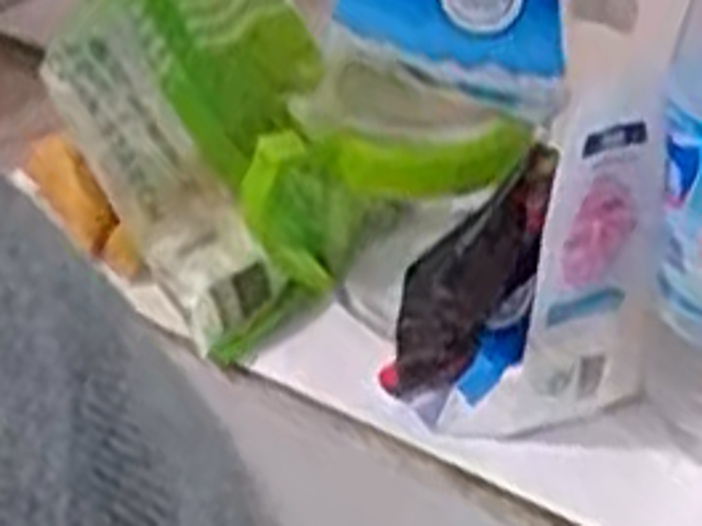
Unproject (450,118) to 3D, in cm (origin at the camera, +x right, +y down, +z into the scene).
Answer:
(3.7, -5.4, 63.6)

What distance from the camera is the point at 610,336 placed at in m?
0.625

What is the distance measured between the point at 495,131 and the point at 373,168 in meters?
0.056

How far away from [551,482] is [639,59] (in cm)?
16.7

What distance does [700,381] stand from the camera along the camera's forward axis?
59.3 cm

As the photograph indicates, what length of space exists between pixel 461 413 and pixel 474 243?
7.5cm

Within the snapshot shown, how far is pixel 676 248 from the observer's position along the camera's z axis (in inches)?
22.47

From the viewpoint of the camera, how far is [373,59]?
2.075ft

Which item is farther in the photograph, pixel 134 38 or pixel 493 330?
pixel 134 38

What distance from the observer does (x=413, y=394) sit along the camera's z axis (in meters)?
0.644

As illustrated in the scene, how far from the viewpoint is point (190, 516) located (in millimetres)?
237

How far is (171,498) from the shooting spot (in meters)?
0.235

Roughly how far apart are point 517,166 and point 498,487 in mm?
114

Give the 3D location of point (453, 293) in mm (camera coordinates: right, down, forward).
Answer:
(36, 11, 599)

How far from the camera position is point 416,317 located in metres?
0.617

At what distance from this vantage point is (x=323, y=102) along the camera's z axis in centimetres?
65.1

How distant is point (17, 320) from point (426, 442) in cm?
41.4

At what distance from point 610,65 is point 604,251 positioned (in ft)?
0.347

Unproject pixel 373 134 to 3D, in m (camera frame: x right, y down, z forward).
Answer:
(0.009, -0.048, 0.644)
